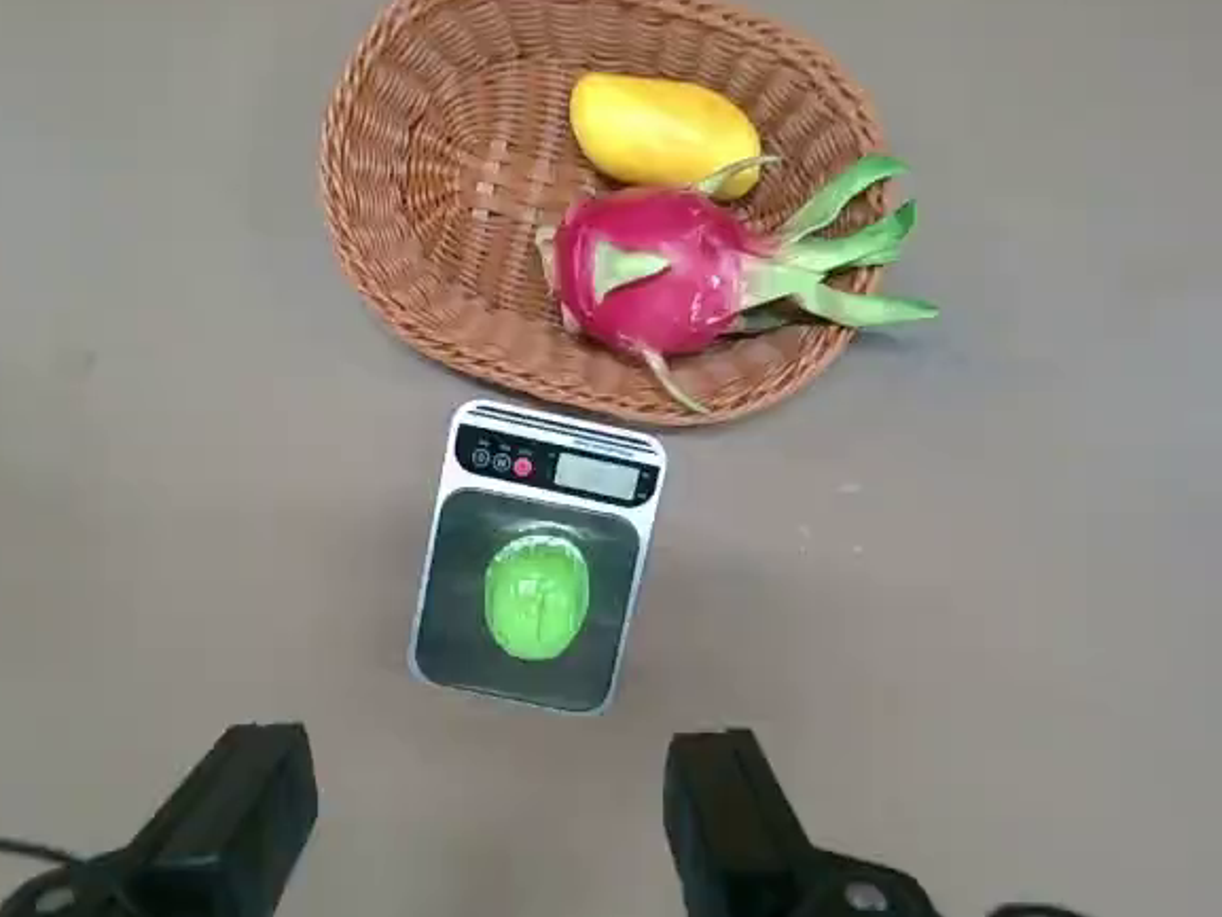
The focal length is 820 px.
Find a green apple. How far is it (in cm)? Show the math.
Position in the image: (534, 596)
Opposite edges: (486, 598), (587, 598)
Apparent size = 587 − 486 = 101 px
Physical size ≈ 6.2 cm
Distance from the camera = focal length × physical size ÷ apparent size = 820 × 6.2 ÷ 101 = 50.3 cm
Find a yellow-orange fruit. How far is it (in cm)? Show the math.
Position in the image: (661, 130)
Opposite edges: (570, 129), (755, 129)
Apparent size = 755 − 570 = 185 px
Physical size ≈ 10.9 cm
Distance from the camera = focal length × physical size ÷ apparent size = 820 × 10.9 ÷ 185 = 48.3 cm
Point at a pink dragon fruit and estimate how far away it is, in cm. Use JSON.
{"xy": [661, 270], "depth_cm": 43.3}
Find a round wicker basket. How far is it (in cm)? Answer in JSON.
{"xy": [373, 225], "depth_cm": 52.0}
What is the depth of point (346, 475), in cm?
58.1
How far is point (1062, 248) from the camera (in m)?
0.541
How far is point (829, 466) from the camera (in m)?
0.567
